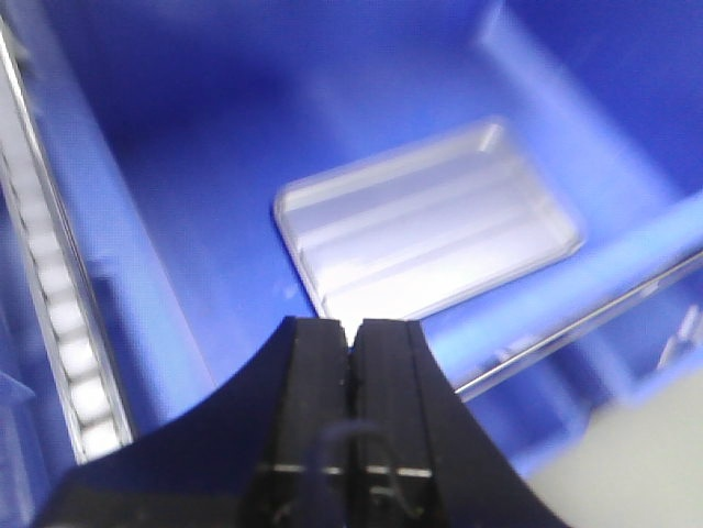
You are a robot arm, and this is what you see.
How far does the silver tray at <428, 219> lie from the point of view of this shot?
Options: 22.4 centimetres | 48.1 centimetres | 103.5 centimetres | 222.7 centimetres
48.1 centimetres

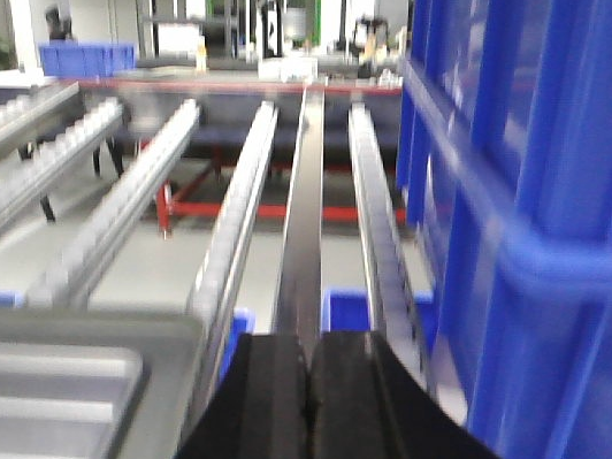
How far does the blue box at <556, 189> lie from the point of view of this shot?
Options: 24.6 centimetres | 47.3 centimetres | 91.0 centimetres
24.6 centimetres

